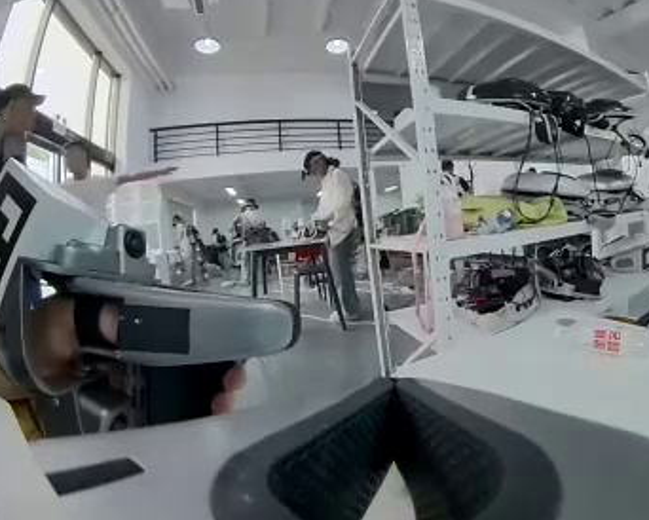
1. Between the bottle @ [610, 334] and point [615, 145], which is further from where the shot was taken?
Point [615, 145].
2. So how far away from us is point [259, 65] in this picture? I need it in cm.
615.0 cm.
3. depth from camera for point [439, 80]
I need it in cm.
131.9 cm.
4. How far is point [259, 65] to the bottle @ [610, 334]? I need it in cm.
781.9 cm.
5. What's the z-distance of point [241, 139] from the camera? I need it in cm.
655.3 cm.
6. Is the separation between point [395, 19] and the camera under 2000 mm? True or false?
True.
